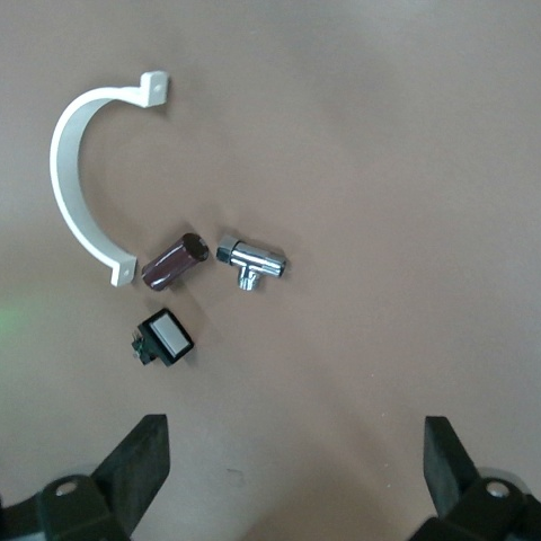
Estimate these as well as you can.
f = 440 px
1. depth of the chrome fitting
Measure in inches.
The estimated depth of the chrome fitting from the camera is 14.6 in.
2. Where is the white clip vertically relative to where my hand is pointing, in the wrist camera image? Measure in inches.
The TCP, moving up or down in the tool frame to center on the white clip, needs to go 5.5 in up.
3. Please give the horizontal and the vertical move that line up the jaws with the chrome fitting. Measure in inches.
To aim the arm at the chrome fitting, jog it 2.0 in left and 2.1 in up.
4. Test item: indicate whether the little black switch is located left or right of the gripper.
Relative to the end effector, the little black switch falls on the left.
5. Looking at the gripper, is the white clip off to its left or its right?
Compared with the jaws, the white clip is off to the left.
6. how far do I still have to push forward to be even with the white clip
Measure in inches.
For the fingertips to be even with the white clip, the arm must advance 9.9 in.
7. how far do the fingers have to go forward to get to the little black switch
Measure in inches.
The approach depth from the fingertips to the little black switch is about 10.0 in.
